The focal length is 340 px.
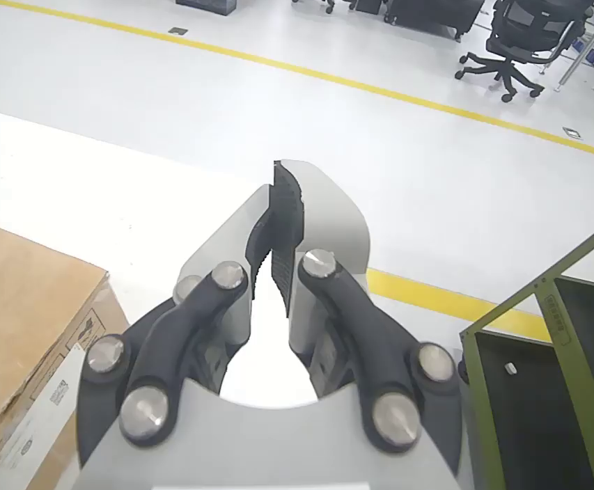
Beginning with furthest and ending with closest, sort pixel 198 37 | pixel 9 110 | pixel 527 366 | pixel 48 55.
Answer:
pixel 198 37, pixel 48 55, pixel 9 110, pixel 527 366

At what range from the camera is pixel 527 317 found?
1.154 metres

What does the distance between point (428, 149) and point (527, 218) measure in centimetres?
50.5

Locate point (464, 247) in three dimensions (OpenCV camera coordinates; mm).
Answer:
(601, 11, 1237)

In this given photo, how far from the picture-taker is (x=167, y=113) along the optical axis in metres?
1.362

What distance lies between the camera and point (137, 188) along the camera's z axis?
47.0 centimetres

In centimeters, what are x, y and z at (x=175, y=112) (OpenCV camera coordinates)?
(-54.2, -57.3, 137.1)

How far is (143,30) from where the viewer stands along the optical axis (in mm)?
1711

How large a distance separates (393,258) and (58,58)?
181.3 centimetres

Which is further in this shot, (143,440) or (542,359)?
(542,359)

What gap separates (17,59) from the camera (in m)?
1.384

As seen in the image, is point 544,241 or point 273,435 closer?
point 273,435

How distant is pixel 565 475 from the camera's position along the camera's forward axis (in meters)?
0.739

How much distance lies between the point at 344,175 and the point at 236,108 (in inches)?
23.78

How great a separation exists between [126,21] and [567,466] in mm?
2615

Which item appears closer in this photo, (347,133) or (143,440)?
(143,440)

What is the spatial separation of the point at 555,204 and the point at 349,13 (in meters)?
2.045

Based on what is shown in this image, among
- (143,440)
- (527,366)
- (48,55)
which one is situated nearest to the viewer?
(143,440)

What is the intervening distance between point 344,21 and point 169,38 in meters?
1.351

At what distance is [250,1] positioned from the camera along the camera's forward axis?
7.288 feet

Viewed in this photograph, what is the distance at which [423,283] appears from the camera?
1.099 m

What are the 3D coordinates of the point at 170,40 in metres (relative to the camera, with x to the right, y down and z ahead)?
(-0.733, -1.161, 1.712)

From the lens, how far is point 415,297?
3.488 ft
